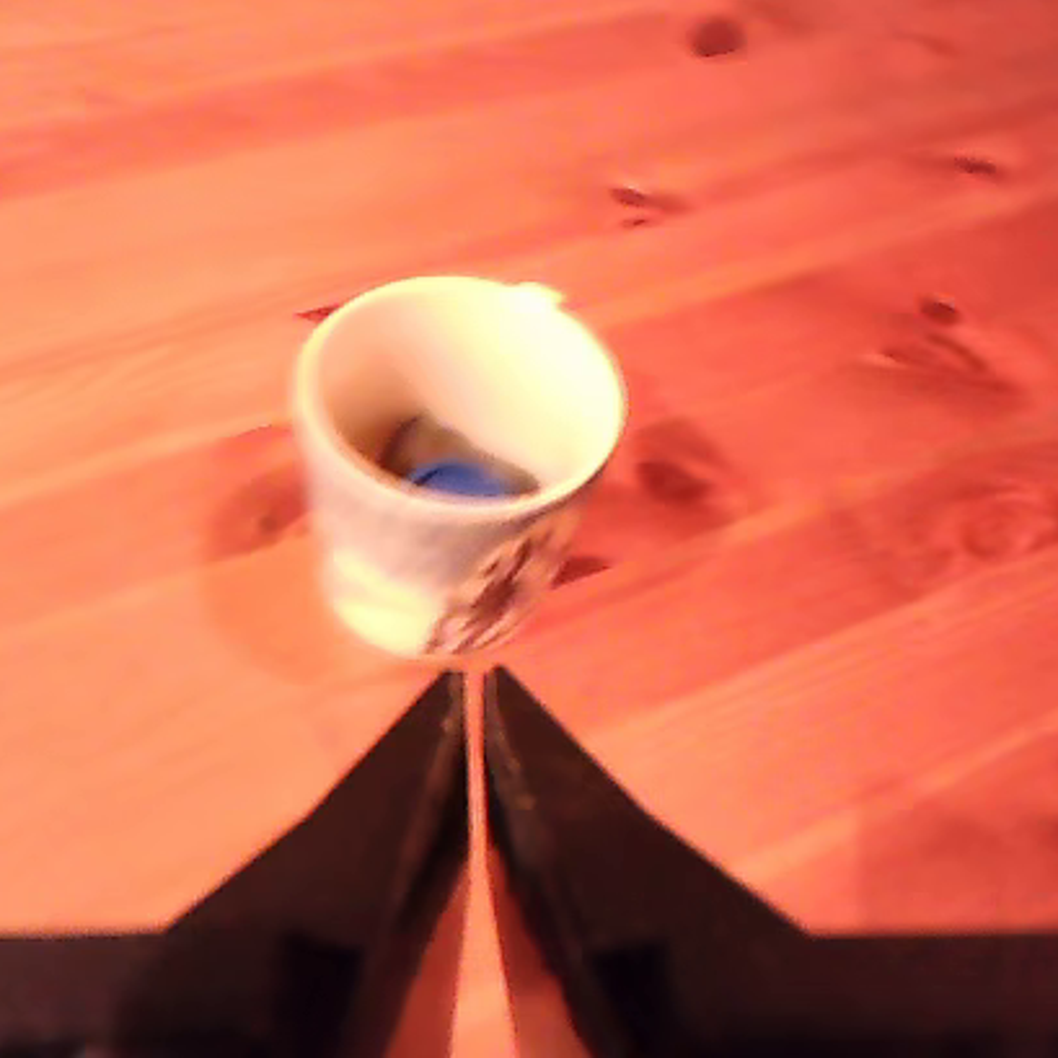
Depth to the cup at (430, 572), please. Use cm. 29.4 cm.
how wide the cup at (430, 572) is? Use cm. 7.4 cm.
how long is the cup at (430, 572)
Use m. 0.105 m.
